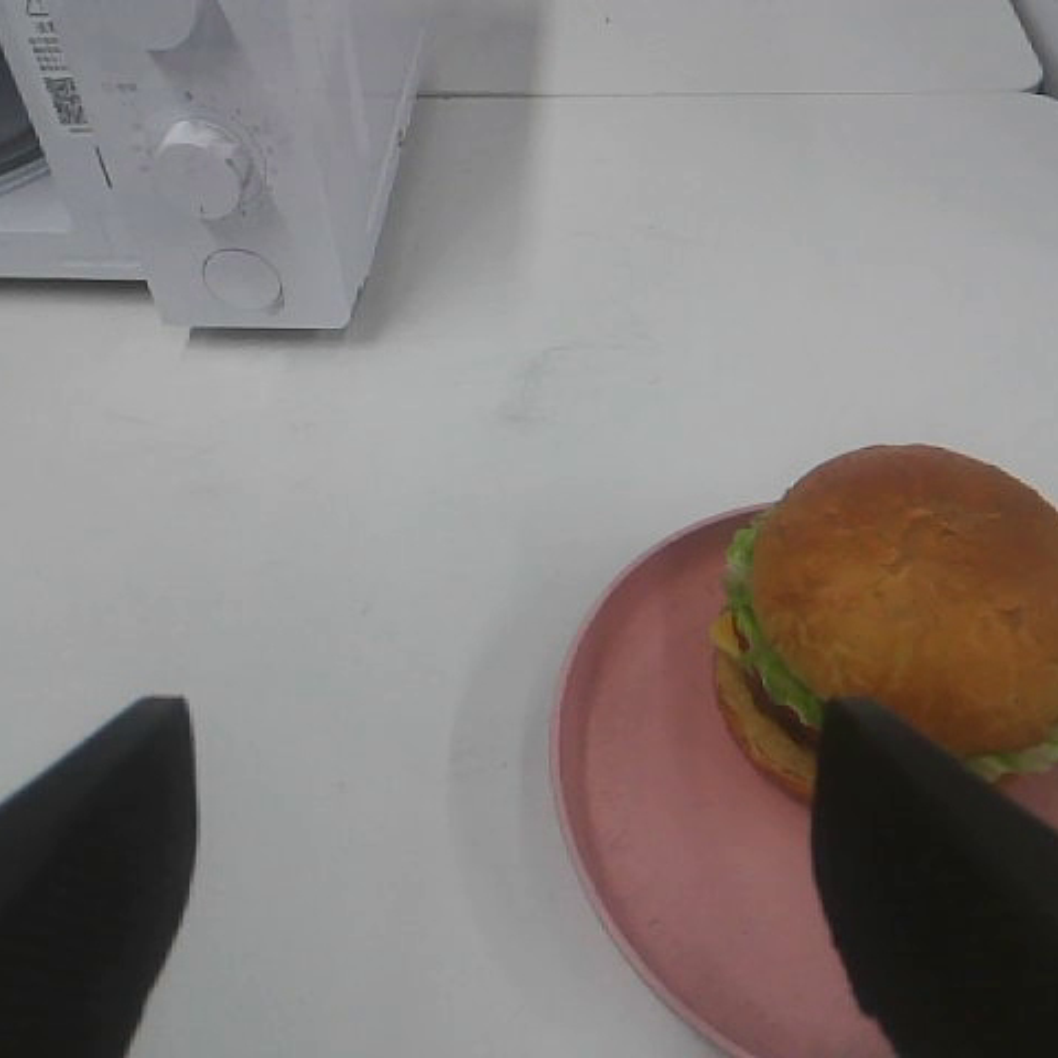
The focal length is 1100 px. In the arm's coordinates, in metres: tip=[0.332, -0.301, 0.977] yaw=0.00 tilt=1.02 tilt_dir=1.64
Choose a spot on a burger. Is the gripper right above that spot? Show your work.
Burger: pixel (924, 607)
Where the gripper would land: below the image
Offset right in the image ≈ 0.104 m
Offset up in the image ≈ 0.111 m
Image right, in the arm's axes = (cos(yaw), sin(yaw)) = (cos(0.00), sin(0.00)) = (1.000, 0.000)
Image up, in the arm's axes = (-sin(yaw), cos(yaw)) = (0.000, 1.000)
Move = offset right × image right + offset up × image up = 0.104 × (1.000, 0.000) + 0.111 × (0.000, 1.000) = (0.104, 0.111) m
New position = tip + move = (0.332, -0.301) + (0.104, 0.111) = (0.436, -0.190) m
Length of the move = √(0.104² + 0.111²) = 0.152 m
Lined up (within 0.02 m)? 0.152 ≥ 0.02, so no
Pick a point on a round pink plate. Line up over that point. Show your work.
Round pink plate: pixel (640, 818)
Where the gripper would land: below the image
Offset right in the image ≈ 0.025 m
Offset up in the image ≈ 0.088 m
Image right, in the arm's axes = (cos(yaw), sin(yaw)) = (cos(0.00), sin(0.00)) = (1.000, 0.000)
Image up, in the arm's axes = (-sin(yaw), cos(yaw)) = (0.000, 1.000)
Move = offset right × image right + offset up × image up = 0.025 × (1.000, 0.000) + 0.088 × (0.000, 1.000) = (0.025, 0.088) m
New position = tip + move = (0.332, -0.301) + (0.025, 0.088) = (0.357, -0.213) m
Length of the move = √(0.025² + 0.088²) = 0.091 m
Lined up already (within 0.02 m)? 0.091 ≥ 0.02, so no
